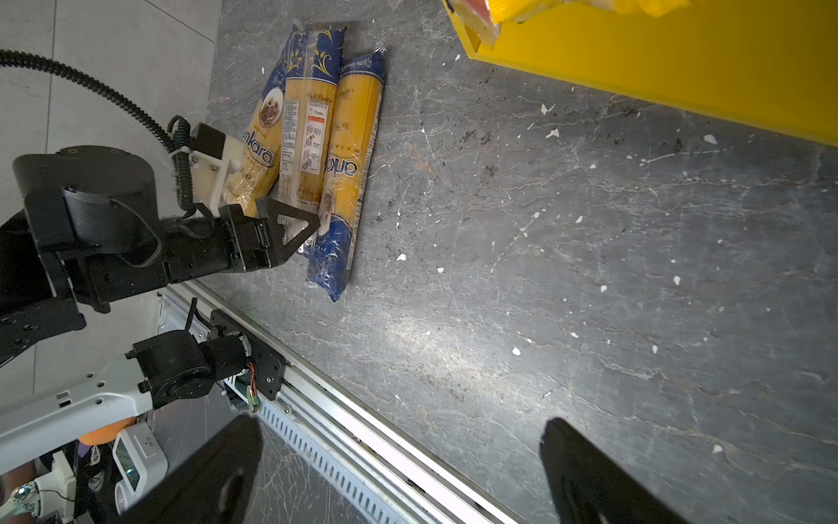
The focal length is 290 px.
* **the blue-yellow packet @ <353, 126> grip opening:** 2.1 inches
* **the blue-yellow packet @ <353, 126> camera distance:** 13.9 inches
